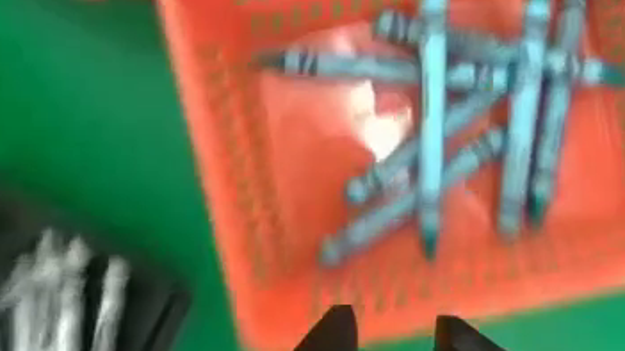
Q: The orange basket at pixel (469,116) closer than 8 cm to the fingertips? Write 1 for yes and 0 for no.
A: 0
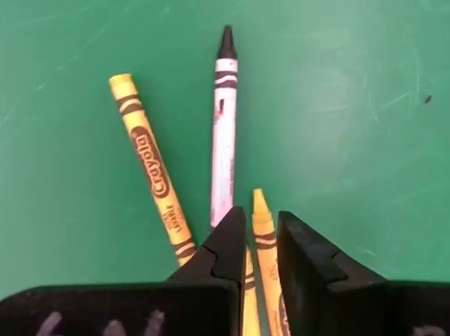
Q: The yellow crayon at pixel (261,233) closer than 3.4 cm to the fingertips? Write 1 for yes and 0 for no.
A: 1
